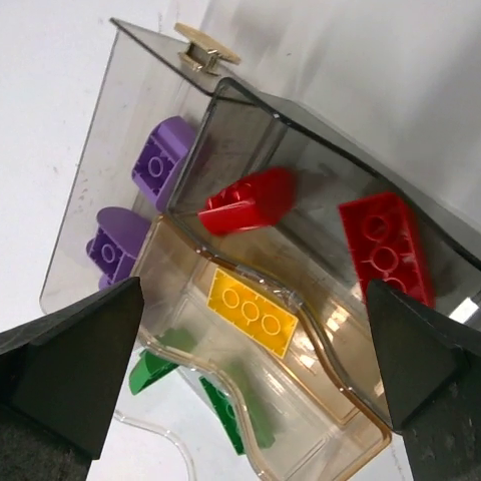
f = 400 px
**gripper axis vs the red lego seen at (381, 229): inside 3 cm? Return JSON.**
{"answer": false}

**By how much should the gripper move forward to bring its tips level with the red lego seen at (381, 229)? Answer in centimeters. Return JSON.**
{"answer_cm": 4.4}

